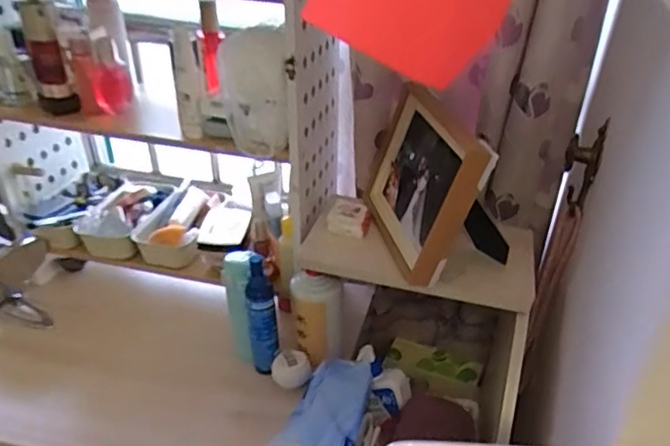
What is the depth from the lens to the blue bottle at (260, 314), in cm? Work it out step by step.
Edge pixels: (257, 253), (266, 375)
Physical size across the view ≈ 17.9 cm
Apparent size = √((266 - 257)² + (375 - 253)²) = 122 px
Focal length ≈ 580 px
Depth = focal length × physical size / apparent size = 580 × 17.9 / 122 = 85.1 cm
